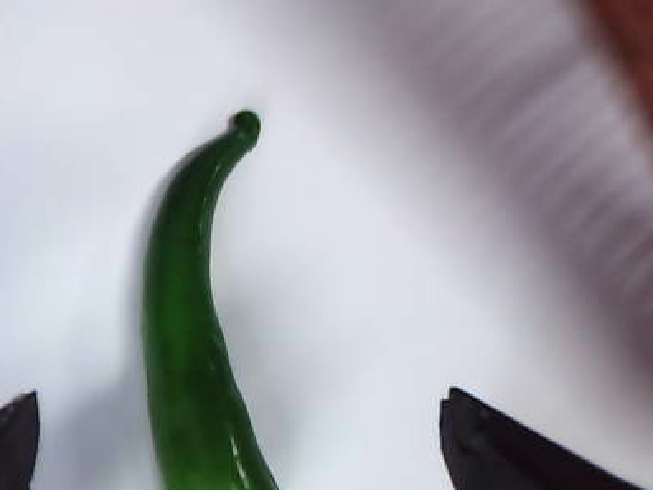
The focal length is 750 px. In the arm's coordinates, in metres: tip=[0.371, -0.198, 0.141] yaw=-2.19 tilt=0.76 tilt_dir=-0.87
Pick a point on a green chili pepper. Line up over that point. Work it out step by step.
Green chili pepper: at (197, 398)
Spot straight below the gripper: (172, 471)
Offset right in the image ~ 0.006 m
Offset up in the image ~ 0.020 m
Image right, in the arm's axes = (cos(yaw), sin(yaw)) = (cos(-2.19), sin(-2.19)) = (-0.580, -0.814)
Image up, in the arm's axes = (-sin(yaw), cos(yaw)) = (0.814, -0.580)
Move = offset right * image right + offset up * image up = 0.006 * (-0.580, -0.814) + 0.020 * (0.814, -0.580) = (0.013, -0.016) m
New position = tip + move = (0.371, -0.198) + (0.013, -0.016) = (0.384, -0.214) m
Length of the move = sqrt(0.013**2 + (-0.016)**2) = 0.021 m
Lined up before moving (within 0.02 m)? 0.021 >= 0.02, so no
